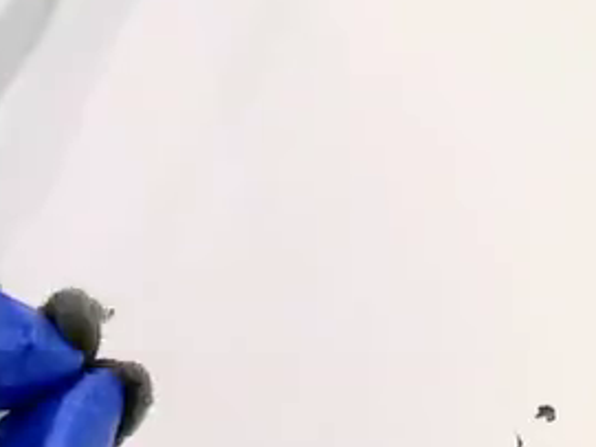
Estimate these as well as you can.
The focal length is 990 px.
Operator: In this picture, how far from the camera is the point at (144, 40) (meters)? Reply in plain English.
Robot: The point at (144, 40) appears at a camera distance of 0.397 meters.
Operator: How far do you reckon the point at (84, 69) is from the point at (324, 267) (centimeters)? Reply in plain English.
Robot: The distance separating the point at (84, 69) and the point at (324, 267) is roughly 19.1 centimeters.
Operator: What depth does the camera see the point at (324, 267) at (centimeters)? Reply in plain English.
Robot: Looking through the camera, the point at (324, 267) is about 26.6 centimeters away.
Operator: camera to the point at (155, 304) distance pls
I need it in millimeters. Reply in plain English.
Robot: The point at (155, 304) has a depth from the camera of 291 millimeters.
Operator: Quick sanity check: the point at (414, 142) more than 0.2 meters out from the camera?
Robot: Yes
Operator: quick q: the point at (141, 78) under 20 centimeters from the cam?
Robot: No
